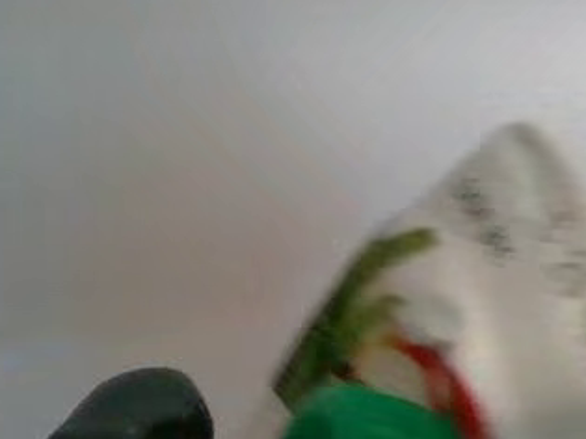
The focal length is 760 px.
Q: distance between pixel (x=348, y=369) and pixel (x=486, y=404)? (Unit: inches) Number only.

0.8

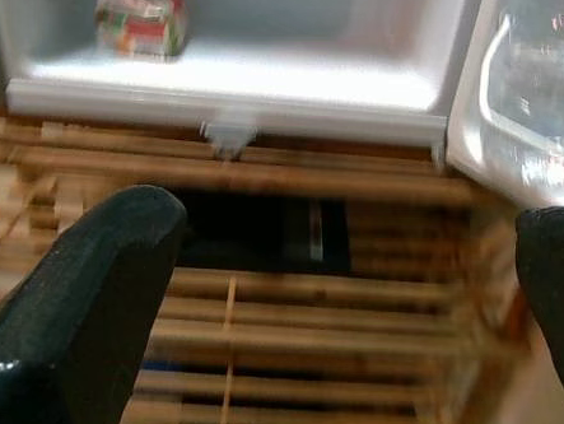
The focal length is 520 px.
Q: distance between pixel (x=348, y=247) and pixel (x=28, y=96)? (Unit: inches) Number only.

13.9

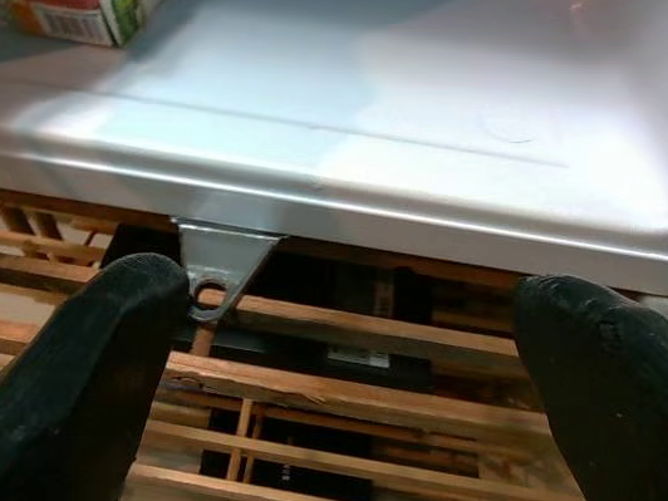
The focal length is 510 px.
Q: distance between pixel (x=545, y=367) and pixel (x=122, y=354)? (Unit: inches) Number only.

2.8

